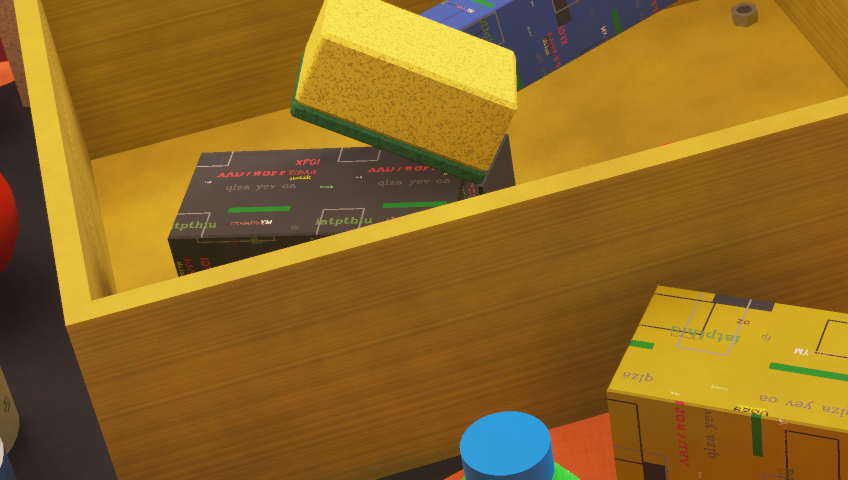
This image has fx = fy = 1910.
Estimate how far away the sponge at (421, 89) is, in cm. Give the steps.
True size ≈ 9.2 cm
Opposite edges: (306, 47), (510, 122)
Size in pixels = √((510 - 306)² + (122 - 47)²) = 217 px
Depth = focal length × true size / size in pixels = 1910 × 9.2 / 217 = 81.0 cm
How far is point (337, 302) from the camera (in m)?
0.737
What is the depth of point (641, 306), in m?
0.777
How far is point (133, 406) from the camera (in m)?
0.741
